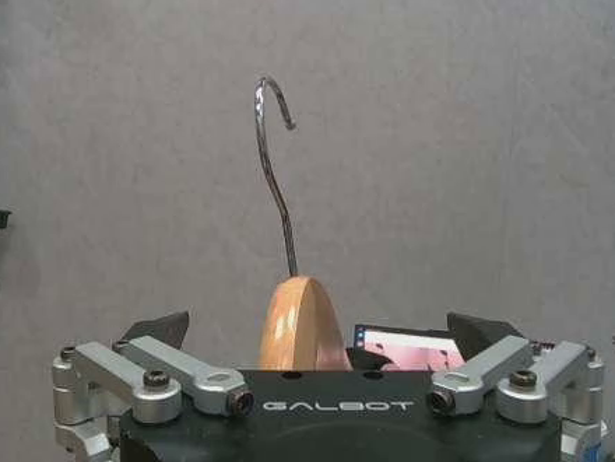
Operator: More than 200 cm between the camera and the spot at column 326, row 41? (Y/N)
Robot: N
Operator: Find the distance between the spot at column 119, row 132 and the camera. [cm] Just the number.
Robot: 118.8
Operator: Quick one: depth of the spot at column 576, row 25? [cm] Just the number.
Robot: 110.7
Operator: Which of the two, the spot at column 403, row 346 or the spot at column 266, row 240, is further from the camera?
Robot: spot at column 266, row 240
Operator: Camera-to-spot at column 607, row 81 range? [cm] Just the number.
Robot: 110.8
